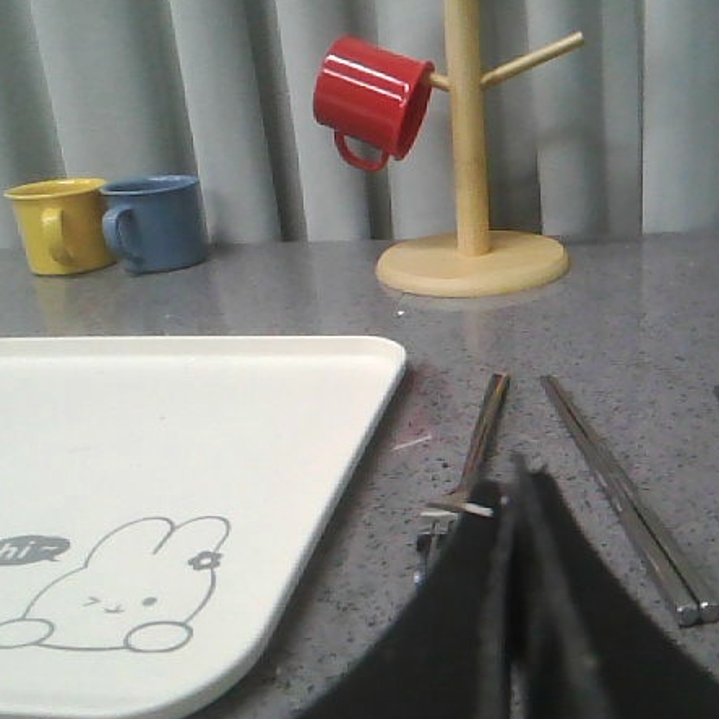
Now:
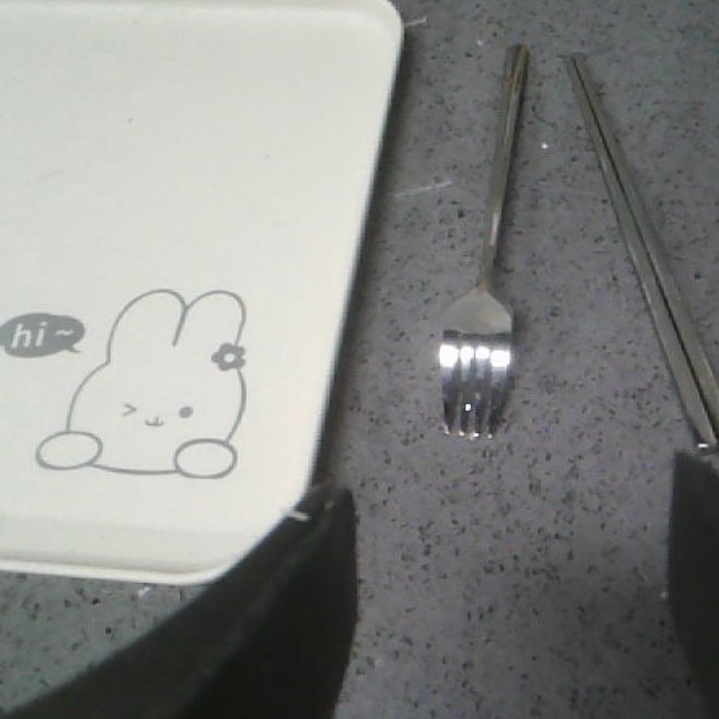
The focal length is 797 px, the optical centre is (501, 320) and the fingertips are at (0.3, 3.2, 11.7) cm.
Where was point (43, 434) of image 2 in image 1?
out of view
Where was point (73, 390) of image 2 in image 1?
[41, 588]
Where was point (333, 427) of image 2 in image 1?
[297, 613]
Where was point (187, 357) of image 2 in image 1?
[163, 562]
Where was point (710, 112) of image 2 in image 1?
[664, 405]
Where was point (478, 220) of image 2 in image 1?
[461, 469]
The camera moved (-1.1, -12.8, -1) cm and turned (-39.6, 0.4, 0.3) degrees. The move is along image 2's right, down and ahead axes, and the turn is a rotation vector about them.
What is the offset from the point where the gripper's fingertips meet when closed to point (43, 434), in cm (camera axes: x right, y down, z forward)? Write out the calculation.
Same point in image 1: out of view, so can't triangulate
Estimated depth ≈ 27.2 cm
Right of the camera ≈ -15.5 cm
Down from the camera ≈ 3.8 cm
Offset = (right, down, depth) − fingertips = (-15.5, 3.8, 27.2) − (0.3, 3.2, 11.7) = (-15.8, 0.6, 15.5) cm
Between the fingers? no
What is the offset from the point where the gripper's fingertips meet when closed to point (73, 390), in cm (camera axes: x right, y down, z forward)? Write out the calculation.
Same point in image 1: (41, 588)
Lens distortion: small
With the camera's turn undone = (41, 588) rotated by (39.6, -0.4, -0.3) degrees = (27, 16)
Disparity in y = 16 − 390 = -374 px
Pixels from centre = 16 − 320 = -304 px
Depth = (focal length × move down − pixels from centre × move ahead) / disparity = (797 × (-12.8) − (-304) × (-1)) / (-374) = (-10201.6 − 304) / (-374) = -10505.6 / (-374) = 28.1 cm
Right of the camera ≈ -14.9 cm
Down from the camera ≈ 2.4 cm
Offset = (right, down, depth) − fingertips = (-14.9, 2.4, 28.1) − (0.3, 3.2, 11.7) = (-15.2, -0.8, 16.4) cm
Between the fingers? no
